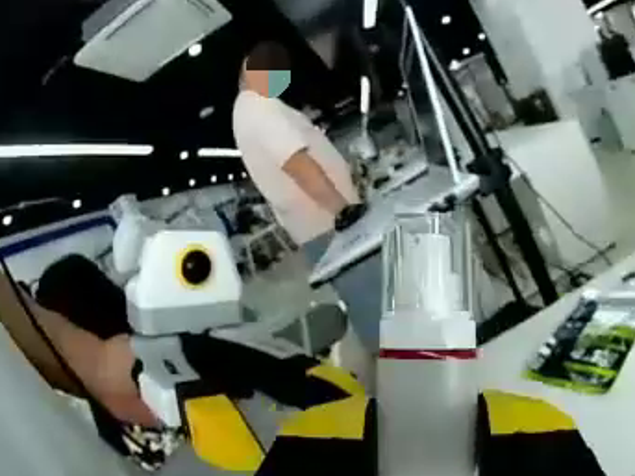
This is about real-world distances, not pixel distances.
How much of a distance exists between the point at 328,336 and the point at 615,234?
175.5 cm

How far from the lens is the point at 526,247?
2.164 feet

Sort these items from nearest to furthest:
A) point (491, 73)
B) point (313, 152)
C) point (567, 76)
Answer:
1. point (313, 152)
2. point (567, 76)
3. point (491, 73)

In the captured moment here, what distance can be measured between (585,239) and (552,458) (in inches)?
84.40

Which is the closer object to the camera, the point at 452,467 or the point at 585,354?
the point at 452,467

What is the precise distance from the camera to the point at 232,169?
5.53 m

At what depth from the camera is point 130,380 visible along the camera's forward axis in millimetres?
243

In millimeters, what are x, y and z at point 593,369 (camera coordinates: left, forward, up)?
(-253, 290, -132)

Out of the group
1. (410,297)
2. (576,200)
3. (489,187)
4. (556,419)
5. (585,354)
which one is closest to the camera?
(556,419)

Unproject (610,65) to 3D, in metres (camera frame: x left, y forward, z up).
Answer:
(-2.596, 2.614, 1.642)

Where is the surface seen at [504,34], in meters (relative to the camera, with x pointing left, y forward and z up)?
(-2.078, 3.804, 2.455)

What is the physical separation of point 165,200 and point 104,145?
5.920 ft

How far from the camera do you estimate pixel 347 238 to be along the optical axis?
26.02 inches

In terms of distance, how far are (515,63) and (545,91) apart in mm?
585

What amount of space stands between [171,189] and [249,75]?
475.7 cm

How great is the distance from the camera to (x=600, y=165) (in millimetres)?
3015

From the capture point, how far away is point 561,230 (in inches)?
68.01

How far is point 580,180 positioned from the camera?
1.67 metres

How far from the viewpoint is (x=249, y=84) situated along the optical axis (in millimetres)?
1366

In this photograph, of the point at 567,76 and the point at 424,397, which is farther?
the point at 567,76

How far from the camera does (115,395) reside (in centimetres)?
25.2

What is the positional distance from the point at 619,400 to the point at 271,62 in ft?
4.70

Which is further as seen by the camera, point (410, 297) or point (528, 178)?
point (528, 178)
